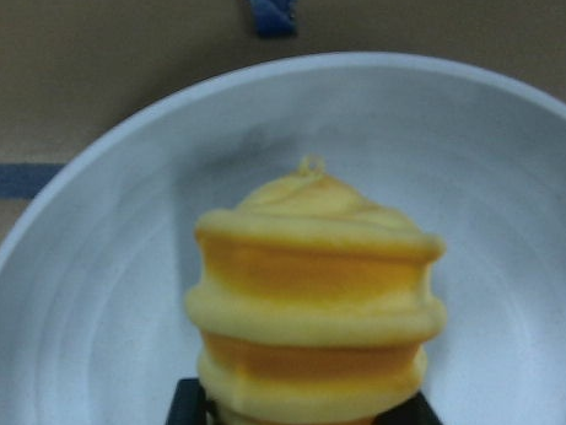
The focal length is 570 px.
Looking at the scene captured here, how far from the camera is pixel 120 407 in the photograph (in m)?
0.169

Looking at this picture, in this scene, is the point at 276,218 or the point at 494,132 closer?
the point at 276,218

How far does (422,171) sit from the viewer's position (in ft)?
0.513

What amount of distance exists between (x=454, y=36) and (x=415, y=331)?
80mm

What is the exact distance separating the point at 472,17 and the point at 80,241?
0.118 meters

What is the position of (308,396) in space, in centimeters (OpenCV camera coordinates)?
(0.5, 3.7, 11.7)

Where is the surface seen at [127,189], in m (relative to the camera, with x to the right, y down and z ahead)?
(-0.039, -0.006, 0.141)

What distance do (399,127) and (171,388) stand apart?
0.100 metres

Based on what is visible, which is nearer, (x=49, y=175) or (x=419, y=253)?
(x=419, y=253)

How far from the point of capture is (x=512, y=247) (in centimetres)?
16.5

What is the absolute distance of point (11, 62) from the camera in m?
0.147

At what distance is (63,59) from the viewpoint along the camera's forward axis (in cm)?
14.8

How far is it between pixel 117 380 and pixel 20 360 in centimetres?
2.9

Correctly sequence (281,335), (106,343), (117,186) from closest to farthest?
(281,335), (117,186), (106,343)

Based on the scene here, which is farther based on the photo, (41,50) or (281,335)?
(41,50)

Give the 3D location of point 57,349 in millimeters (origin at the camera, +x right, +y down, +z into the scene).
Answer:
(-63, 38, 157)

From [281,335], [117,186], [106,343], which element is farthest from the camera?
[106,343]

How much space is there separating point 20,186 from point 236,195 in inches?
2.38

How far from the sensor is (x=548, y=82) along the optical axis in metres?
0.158

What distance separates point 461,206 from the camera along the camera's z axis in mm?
161

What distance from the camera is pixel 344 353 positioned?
0.118 m

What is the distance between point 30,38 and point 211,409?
0.345 ft

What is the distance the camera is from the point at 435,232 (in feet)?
0.538
